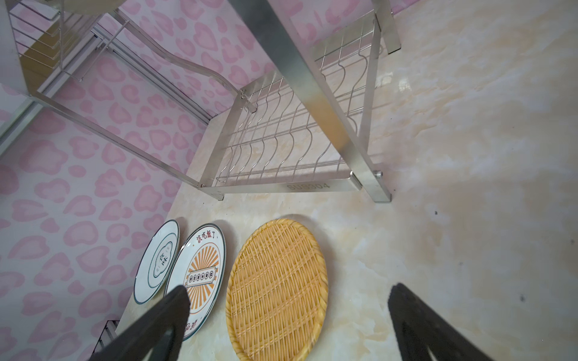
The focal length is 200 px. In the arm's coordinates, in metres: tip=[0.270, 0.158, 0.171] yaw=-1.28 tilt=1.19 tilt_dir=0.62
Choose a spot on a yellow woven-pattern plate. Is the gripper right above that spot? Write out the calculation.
Yellow woven-pattern plate: at (275, 306)
Going straight down, the gripper lands at: (391, 317)
Error right in the image ≈ -0.143 m
Error up in the image ≈ 0.015 m
Image right, in the arm's axes = (cos(yaw), sin(yaw)) = (cos(-1.28), sin(-1.28)) = (0.287, -0.958)
Image up, in the arm's axes = (-sin(yaw), cos(yaw)) = (0.958, 0.287)
Move = error right · image right + error up · image up = -0.143 · (0.287, -0.958) + 0.015 · (0.958, 0.287) = (-0.027, 0.141) m
Goal = tip + move = (0.270, 0.158) + (-0.027, 0.141) = (0.243, 0.299) m
Length of the move = √((-0.027)² + 0.141²) = 0.144 m
Lined up (within 0.02 m)? 0.144 ≥ 0.02, so no
